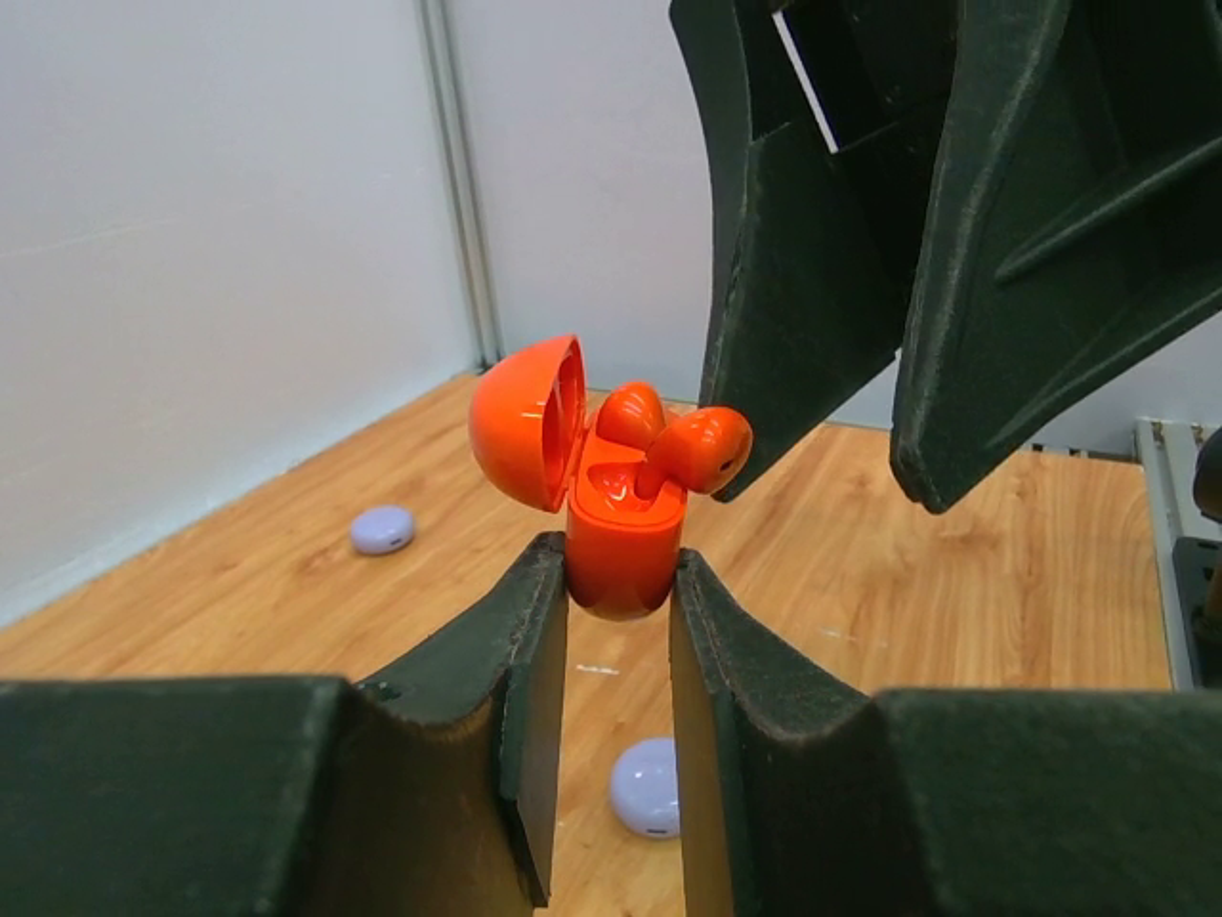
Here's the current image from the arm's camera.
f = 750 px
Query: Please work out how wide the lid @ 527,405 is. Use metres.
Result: It's about 0.021 m across.
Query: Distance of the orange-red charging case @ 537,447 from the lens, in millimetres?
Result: 119 mm.
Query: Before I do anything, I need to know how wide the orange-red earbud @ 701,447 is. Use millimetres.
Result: Approximately 18 mm.
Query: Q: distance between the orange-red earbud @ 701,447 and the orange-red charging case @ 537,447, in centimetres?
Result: Straight line: 2.7 cm.
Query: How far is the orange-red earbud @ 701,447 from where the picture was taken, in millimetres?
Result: Maybe 122 mm.
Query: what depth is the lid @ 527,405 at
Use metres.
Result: Looks like 0.121 m.
